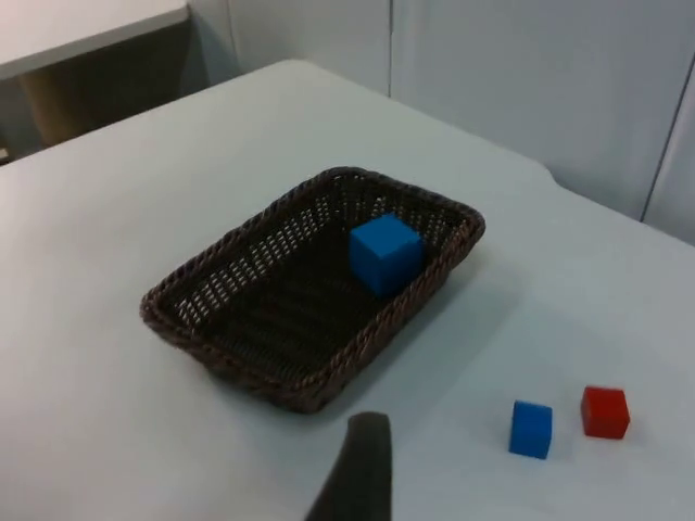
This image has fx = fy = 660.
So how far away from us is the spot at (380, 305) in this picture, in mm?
Approx. 622 millimetres
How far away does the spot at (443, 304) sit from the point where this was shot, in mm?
Approx. 641 millimetres
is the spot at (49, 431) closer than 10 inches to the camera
No
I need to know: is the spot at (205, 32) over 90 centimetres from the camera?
Yes
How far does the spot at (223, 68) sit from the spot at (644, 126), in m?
Approx. 0.826 metres
